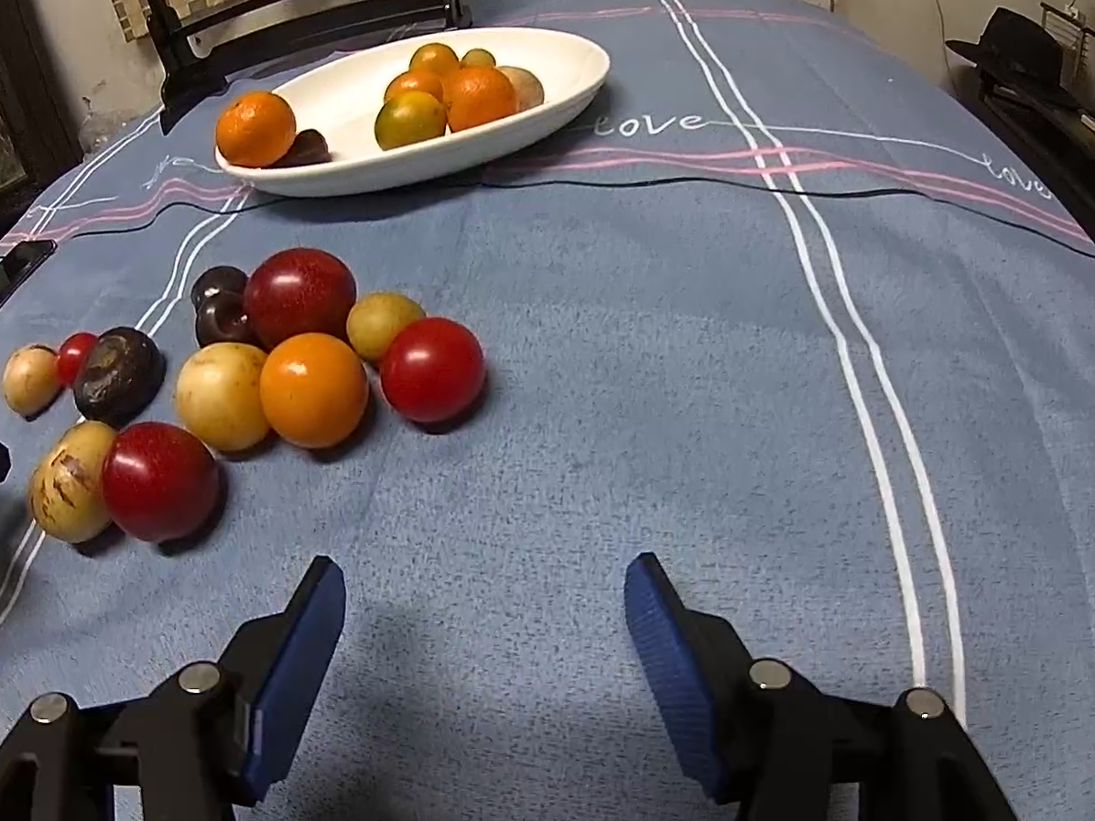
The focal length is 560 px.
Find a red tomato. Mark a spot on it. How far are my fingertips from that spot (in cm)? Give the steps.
Where the fingertips would meet: at (491, 578), depth: about 12.9 cm
Red tomato: at (431, 372), depth: about 15.9 cm
Ahead = object depth - fingertip depth = 15.9 - 12.9 = 3.0 cm
Right of the fingertips: about -1.7 cm
Down from the fingertips: about -5.1 cm
Straight-line distance = sqrt(ahead^2 + right^2 + down^2) = sqrt(3.0^2 + (-1.7)^2 + (-5.1)^2) = 6.2 cm
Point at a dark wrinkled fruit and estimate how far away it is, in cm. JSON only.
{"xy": [121, 372], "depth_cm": 19.8}
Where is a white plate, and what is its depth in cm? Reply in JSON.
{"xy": [335, 100], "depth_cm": 37.3}
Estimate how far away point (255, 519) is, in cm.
16.3
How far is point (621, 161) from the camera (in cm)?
25.3
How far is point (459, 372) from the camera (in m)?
0.161
